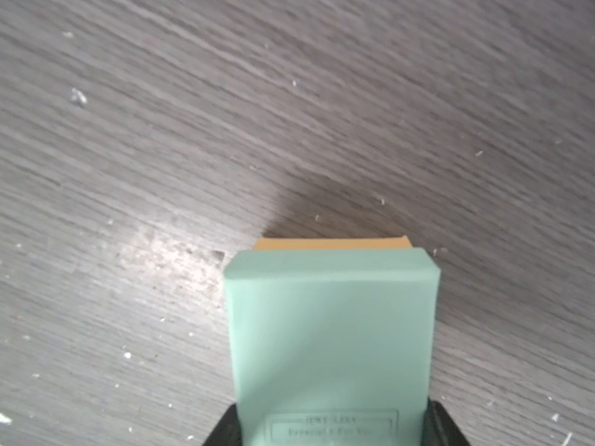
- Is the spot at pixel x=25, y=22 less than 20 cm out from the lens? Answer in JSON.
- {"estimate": true}
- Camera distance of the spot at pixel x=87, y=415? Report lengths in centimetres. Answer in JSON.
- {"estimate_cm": 14.6}
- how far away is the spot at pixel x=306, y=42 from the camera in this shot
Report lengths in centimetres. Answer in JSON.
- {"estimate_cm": 9.7}
